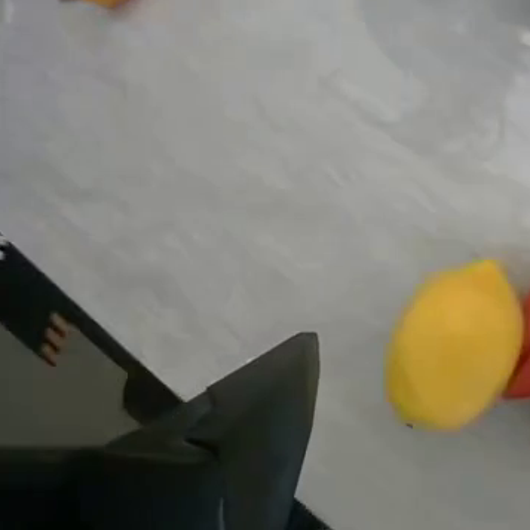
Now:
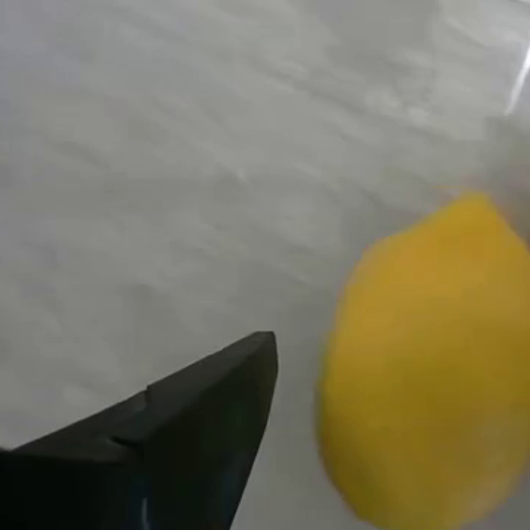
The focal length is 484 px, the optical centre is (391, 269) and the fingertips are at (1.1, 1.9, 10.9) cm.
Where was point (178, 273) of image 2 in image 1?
[301, 268]
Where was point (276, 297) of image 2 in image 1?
[362, 296]
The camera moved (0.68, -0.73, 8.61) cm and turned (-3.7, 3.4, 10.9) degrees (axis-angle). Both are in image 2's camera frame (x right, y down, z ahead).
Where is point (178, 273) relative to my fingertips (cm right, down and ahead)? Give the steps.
In image 1: (301, 268)
Lens distortion: small
Corrected for the turn = (301, 268) rotated by (3.7, -3.4, -10.9) degrees = (269, 257)
Disparity in x = 269 - 178 = 91 px
Pixels from centre = 269 - 391 = -122 px
Depth = (focal length × move right - pixels from centre × move ahead) / disparity = (484 × 0.68 - (-122) × 8.61) / 91 = (329.12 - (-1050.42)) / 91 = 1379.54 / 91 = 15.2 cm
Right of the camera = (x - centre x) × depth / focal length = (178 - 391) × 15.2 / 484 = -6.7 cm
Down from the camera = (y - centre y) × depth / focal length = (273 - 269) × 15.2 / 484 = 0.1 cm
Offset = (right, down, depth) - fingertips = (-6.7, 0.1, 15.2) - (1.1, 1.9, 10.9) = (-7.8, -1.8, 4.3) cm
Would closing now pinch that exact spot? no
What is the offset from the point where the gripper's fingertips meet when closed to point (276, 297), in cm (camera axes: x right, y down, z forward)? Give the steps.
In image 1: (362, 296)
Lens distortion: small
Corrected for the turn = (362, 296) rotated by (3.7, -3.4, -10.9) degrees = (336, 273)
Disparity in x = 336 - 276 = 60 px
Pixels from centre = 336 - 391 = -55 px
Depth = (focal length × move right - pixels from centre × move ahead) / disparity = (484 × 0.68 - (-55) × 8.61) / 60 = (329.12 - (-473.55)) / 60 = 802.67 / 60 = 13.4 cm
Right of the camera = (x - centre x) × depth / focal length = (276 - 391) × 13.4 / 484 = -3.2 cm
Down from the camera = (y - centre y) × depth / focal length = (297 - 269) × 13.4 / 484 = 0.8 cm
Offset = (right, down, depth) - fingertips = (-3.2, 0.8, 13.4) - (1.1, 1.9, 10.9) = (-4.3, -1.1, 2.5) cm
Would closing now pinch that exact spot? no
